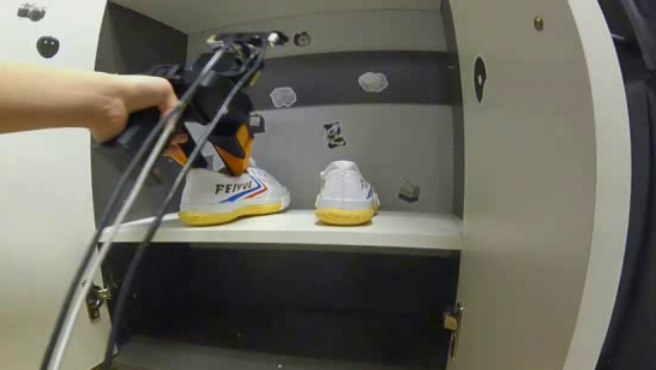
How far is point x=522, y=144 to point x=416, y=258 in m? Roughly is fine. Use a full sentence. The distance from point x=522, y=144 to point x=416, y=258 is 0.46 metres.
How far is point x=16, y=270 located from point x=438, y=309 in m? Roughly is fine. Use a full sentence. Measured in 3D, the distance from point x=16, y=270 to point x=438, y=309 is 0.64 metres.
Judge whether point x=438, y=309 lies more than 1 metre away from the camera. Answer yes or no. No.
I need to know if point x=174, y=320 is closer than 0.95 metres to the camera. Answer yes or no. Yes.
